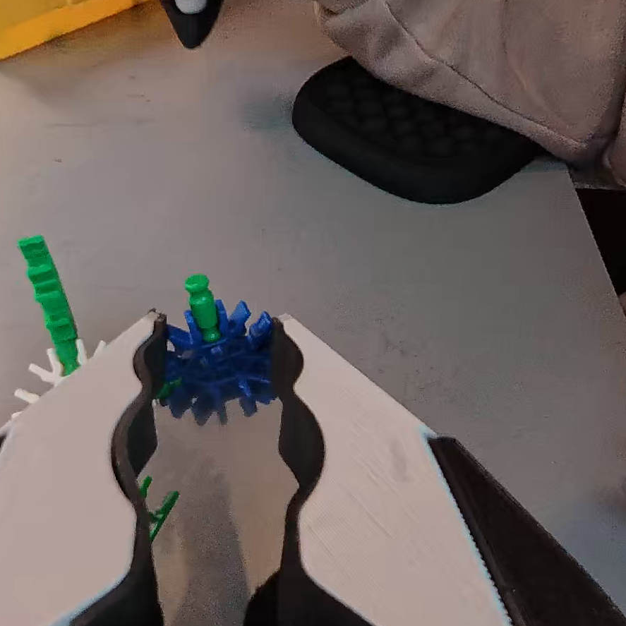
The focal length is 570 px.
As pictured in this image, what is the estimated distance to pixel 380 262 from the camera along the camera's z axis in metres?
0.286

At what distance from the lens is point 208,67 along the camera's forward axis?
0.383m

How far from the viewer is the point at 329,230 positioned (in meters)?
0.295

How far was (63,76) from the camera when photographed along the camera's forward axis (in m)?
0.346

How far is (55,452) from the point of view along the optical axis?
0.275 feet

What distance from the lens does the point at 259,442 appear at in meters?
0.204

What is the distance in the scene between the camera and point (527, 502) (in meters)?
0.212

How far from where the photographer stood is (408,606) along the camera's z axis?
0.221 feet
